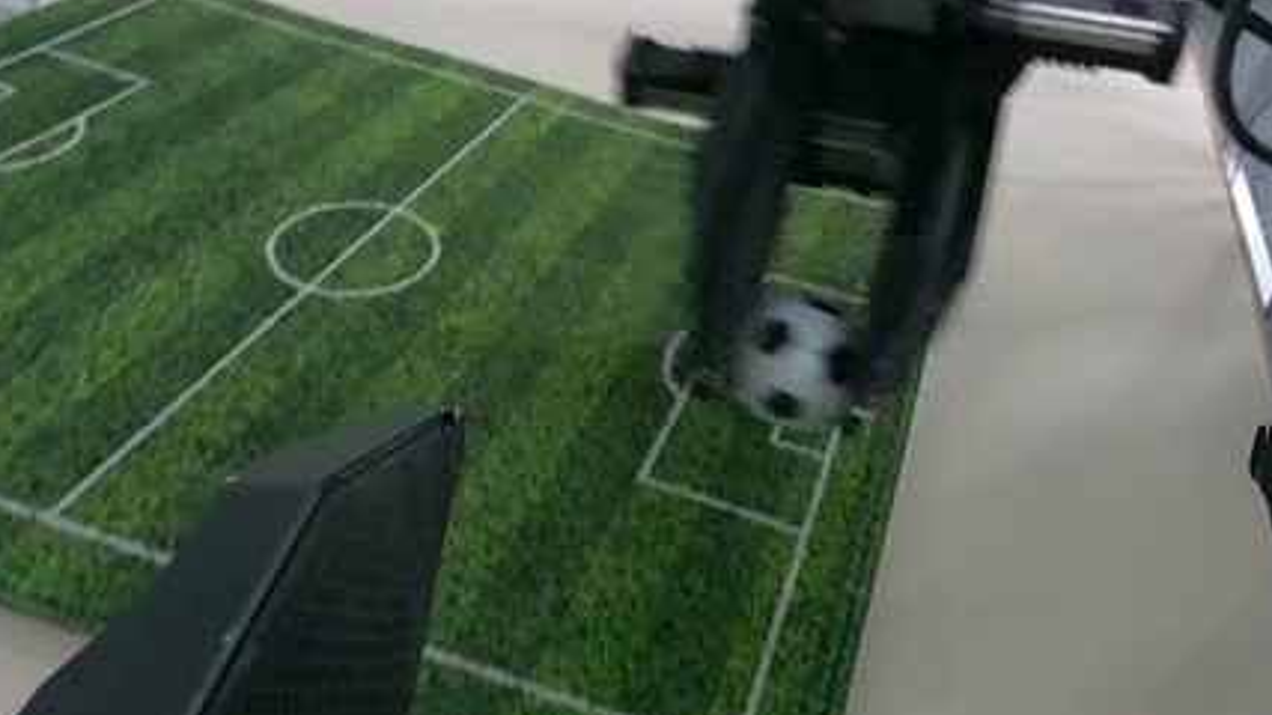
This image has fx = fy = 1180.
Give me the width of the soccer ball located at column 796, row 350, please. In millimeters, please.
roughly 19 mm
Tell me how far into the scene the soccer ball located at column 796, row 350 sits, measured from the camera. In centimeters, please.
roughly 19.0 cm
